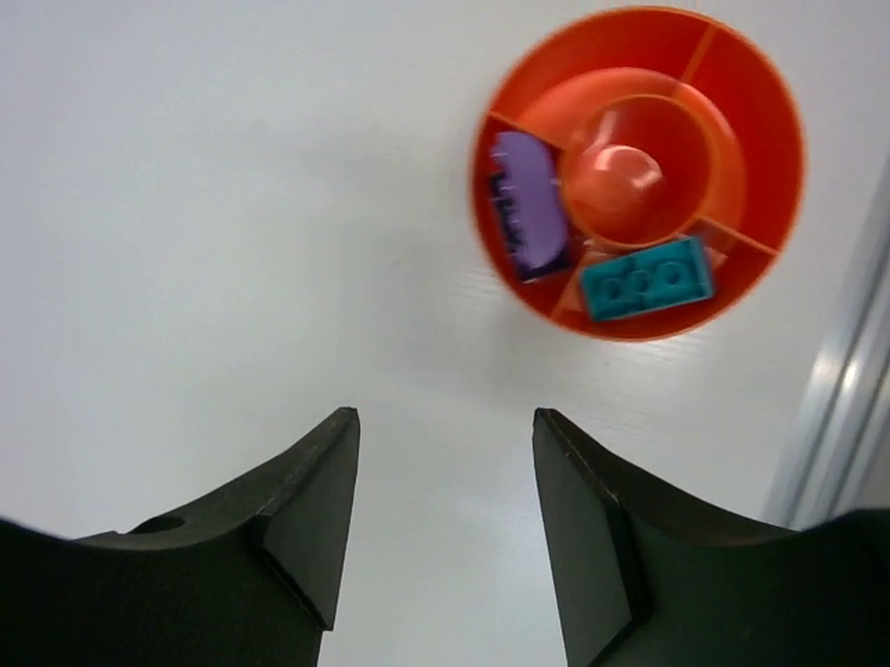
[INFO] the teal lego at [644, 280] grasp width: 32 mm.
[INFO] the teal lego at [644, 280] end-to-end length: 64 mm.
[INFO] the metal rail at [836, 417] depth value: 348 mm.
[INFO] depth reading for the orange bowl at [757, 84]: 242 mm.
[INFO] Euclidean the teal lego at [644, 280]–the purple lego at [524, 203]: 81 mm.
